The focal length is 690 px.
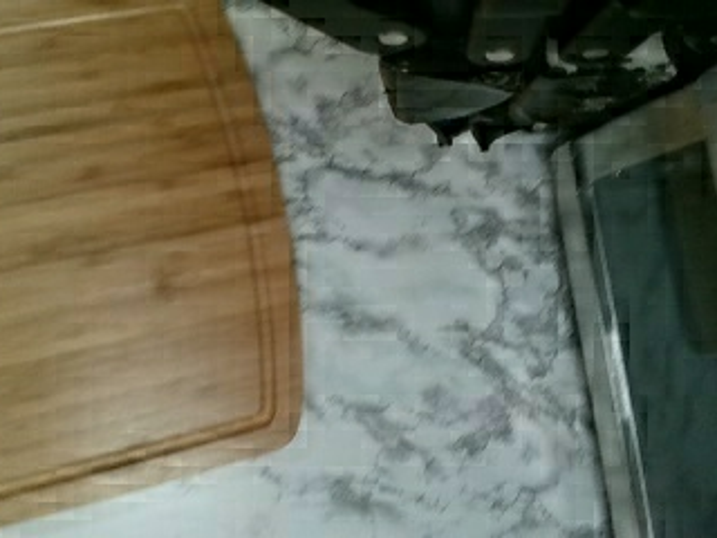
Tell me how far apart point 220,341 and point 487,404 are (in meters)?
0.179

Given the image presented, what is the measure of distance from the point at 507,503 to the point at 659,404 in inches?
4.47

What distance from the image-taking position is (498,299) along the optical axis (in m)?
0.467

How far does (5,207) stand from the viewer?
39.3 centimetres

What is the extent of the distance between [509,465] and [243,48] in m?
0.323

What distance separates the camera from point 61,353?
390 mm

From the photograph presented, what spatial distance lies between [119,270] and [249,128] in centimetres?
11.7

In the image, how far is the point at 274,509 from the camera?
1.383 feet

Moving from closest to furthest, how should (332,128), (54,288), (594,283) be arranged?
(54,288) → (594,283) → (332,128)

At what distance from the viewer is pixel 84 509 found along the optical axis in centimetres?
39.7

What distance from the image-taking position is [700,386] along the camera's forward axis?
1.411 ft

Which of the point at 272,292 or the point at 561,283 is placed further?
the point at 561,283

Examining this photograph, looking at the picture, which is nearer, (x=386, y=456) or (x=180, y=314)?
(x=180, y=314)

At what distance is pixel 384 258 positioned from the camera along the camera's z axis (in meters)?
0.455

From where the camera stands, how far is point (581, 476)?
46.3 centimetres

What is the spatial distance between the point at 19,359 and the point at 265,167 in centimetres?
18.0

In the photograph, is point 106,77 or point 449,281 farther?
point 449,281

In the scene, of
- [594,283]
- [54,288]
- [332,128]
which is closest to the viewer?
[54,288]

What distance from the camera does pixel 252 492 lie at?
42.0 cm

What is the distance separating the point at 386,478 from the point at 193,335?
151mm

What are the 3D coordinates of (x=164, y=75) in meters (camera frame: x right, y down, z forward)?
(-0.118, -0.119, 0.420)

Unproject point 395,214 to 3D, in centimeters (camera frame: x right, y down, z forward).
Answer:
(2.5, -3.7, 46.0)

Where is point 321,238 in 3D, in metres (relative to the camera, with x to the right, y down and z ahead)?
(-0.024, -0.020, 0.448)
